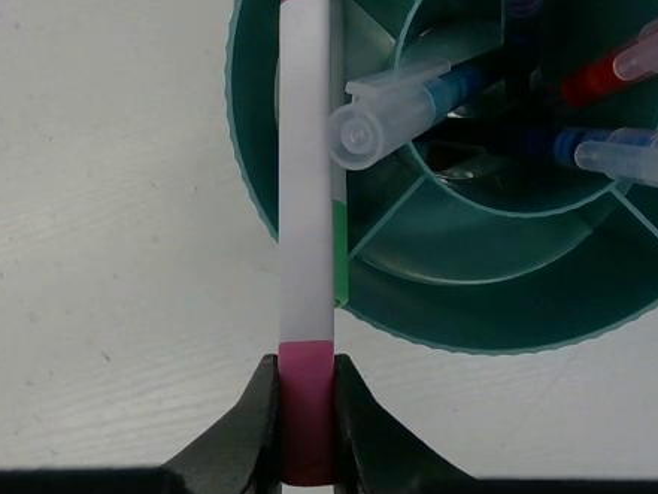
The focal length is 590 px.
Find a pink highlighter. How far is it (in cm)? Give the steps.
Location: (306, 217)
Endpoints: (279, 231), (333, 231)
Apparent size = 333 − 279 = 54 px
Actual size ≈ 1.2 cm
Distance = focal length × actual size / apparent size = 590 × 1.2 / 54 = 13.1 cm
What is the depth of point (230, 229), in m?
0.263
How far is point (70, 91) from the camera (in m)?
0.252
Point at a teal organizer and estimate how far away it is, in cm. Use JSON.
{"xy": [481, 266], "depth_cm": 23.1}
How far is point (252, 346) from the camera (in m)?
0.276
